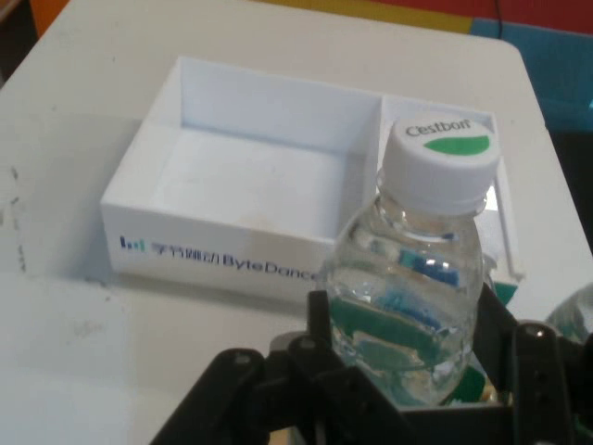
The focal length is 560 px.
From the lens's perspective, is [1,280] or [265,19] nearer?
[1,280]

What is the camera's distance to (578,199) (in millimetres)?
1174

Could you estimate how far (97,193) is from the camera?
0.497 metres

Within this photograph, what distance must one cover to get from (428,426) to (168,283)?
354mm

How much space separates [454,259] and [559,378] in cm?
5.3

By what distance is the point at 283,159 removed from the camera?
1.825 ft

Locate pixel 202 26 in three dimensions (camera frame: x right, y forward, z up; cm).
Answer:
(-11.9, 71.1, 24.6)

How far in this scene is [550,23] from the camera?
3.427 feet

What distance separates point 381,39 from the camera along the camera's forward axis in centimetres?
74.8

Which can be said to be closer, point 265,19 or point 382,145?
point 382,145

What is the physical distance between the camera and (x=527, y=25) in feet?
3.437

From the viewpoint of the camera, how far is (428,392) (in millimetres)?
181

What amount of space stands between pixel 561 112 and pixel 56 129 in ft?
3.353

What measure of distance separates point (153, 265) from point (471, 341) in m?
0.305

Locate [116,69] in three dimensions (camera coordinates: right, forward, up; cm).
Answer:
(-20.0, 62.5, 16.8)

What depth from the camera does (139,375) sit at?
388mm

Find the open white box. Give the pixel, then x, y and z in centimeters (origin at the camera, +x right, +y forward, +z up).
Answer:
(251, 205), at (-4.2, 50.9, 1.5)

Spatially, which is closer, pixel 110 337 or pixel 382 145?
pixel 110 337
